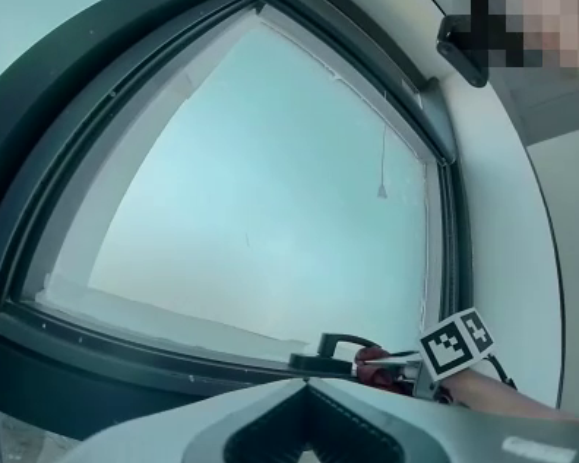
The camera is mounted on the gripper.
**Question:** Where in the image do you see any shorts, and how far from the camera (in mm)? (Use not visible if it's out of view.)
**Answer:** not visible

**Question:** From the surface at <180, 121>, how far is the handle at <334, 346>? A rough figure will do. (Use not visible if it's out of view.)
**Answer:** Roughly 417 mm.

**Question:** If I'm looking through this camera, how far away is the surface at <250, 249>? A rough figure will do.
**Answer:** Roughly 316 mm.

